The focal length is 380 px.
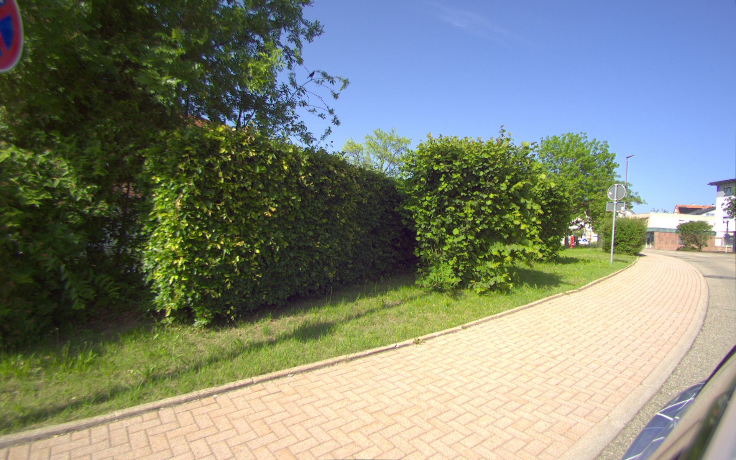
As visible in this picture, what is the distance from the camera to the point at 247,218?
489 centimetres

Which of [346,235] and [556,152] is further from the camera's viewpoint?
[556,152]

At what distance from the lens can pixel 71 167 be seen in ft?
14.8

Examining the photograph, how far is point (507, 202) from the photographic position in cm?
726

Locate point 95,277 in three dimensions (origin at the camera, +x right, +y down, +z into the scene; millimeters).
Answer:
(-3305, 618, 4698)

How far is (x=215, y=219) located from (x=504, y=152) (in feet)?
17.3

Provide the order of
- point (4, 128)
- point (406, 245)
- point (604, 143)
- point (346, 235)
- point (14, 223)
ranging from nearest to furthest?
1. point (14, 223)
2. point (4, 128)
3. point (346, 235)
4. point (406, 245)
5. point (604, 143)

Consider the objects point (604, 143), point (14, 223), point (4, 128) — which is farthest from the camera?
point (604, 143)

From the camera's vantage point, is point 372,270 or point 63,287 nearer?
point 63,287

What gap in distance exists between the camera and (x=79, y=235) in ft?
15.4

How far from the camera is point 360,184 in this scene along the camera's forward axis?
21.9 ft

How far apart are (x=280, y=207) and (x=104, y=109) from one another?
2.42 m

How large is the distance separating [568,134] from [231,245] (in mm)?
40888

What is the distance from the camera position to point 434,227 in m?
7.39

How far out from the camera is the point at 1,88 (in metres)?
4.54

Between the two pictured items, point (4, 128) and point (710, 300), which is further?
point (710, 300)

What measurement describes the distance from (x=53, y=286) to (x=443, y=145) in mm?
6141

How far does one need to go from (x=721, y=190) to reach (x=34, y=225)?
70068mm

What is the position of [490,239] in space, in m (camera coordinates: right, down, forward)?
(2.48, 0.26, 7.45)

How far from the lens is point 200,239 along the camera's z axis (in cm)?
443

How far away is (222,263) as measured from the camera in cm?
460

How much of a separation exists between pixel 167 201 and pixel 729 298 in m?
11.4

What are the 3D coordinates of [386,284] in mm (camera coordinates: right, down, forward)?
(481, 1150, 7771)
